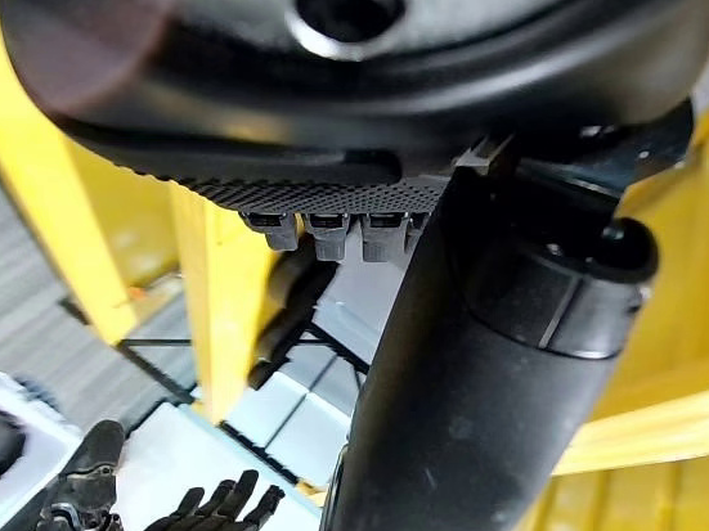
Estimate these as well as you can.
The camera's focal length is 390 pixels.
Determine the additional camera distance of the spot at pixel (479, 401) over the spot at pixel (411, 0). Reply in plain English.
Approximately 2.4 centimetres.

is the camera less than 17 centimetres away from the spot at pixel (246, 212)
yes

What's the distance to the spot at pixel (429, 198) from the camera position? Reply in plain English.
Its depth is about 8.8 centimetres.

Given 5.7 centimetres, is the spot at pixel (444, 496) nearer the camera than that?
no

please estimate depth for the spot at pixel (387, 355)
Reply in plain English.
I'd estimate 8.1 centimetres.

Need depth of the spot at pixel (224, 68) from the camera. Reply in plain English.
5.3 centimetres or so.

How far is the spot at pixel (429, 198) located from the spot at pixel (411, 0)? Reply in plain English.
Around 4.7 centimetres.

